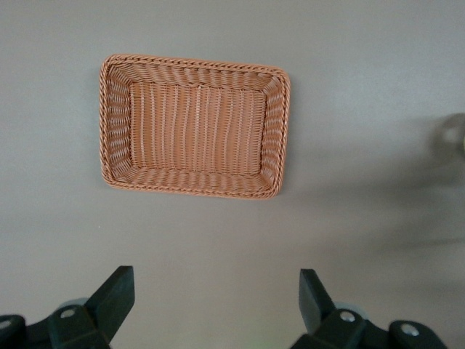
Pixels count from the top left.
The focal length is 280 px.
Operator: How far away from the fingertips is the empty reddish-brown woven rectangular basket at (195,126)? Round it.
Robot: Roughly 45 cm.
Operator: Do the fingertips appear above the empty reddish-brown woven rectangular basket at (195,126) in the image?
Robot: No.
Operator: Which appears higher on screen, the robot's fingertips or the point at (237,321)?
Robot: The robot's fingertips.
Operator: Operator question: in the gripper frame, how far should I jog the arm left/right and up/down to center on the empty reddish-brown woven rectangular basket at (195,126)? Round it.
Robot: 7 cm to the left, 13 cm up.
